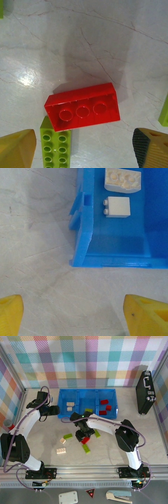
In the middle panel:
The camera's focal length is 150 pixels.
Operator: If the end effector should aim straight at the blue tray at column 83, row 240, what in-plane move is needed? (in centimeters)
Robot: right 1.1 cm and up 1.6 cm
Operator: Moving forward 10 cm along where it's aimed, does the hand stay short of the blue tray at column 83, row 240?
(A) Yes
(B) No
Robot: (B) No
